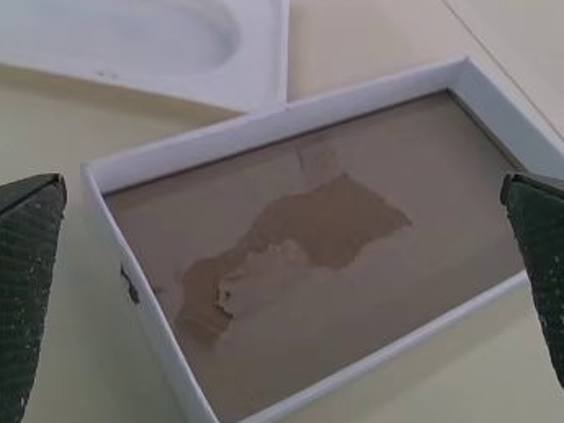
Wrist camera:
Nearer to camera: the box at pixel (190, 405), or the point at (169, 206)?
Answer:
The box at pixel (190, 405).
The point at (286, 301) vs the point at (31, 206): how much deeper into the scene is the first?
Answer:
Something like 12.3 cm.
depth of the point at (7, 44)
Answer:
Roughly 23.9 cm from the viewpoint.
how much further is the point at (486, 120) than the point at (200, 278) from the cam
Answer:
Around 8.0 cm, I think.
